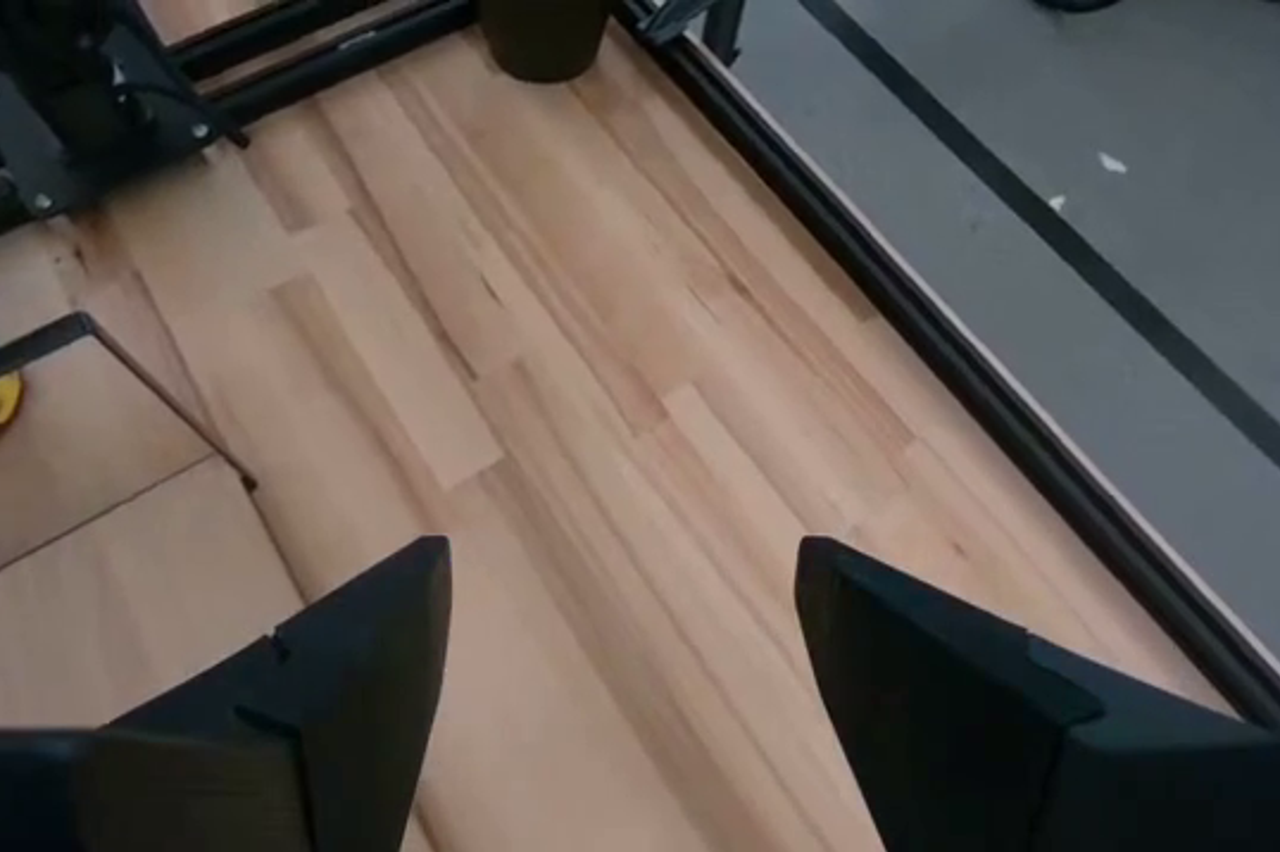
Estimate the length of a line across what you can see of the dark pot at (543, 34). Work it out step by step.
Physical size ≈ 7.9 cm
Opposite edges: (488, 41), (600, 41)
Size in the image = 600 − 488 = 112 px
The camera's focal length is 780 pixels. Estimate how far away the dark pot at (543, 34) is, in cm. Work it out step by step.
Distance from the camera = focal length × physical size ÷ size in the image = 780 × 7.9 ÷ 112 = 55.0 cm
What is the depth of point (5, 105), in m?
0.513
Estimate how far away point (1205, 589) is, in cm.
42.5
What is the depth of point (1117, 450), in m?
1.412
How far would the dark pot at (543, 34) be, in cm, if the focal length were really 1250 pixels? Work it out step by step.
Distance from the camera = focal length × physical size ÷ size in the image = 1250 × 7.9 ÷ 112 = 88.2 cm
